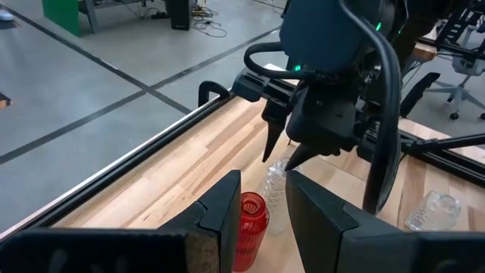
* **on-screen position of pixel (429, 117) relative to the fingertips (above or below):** above
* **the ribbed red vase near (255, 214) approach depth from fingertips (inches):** 5.2
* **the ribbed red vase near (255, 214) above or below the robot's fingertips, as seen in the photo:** below
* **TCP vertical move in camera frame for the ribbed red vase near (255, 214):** down
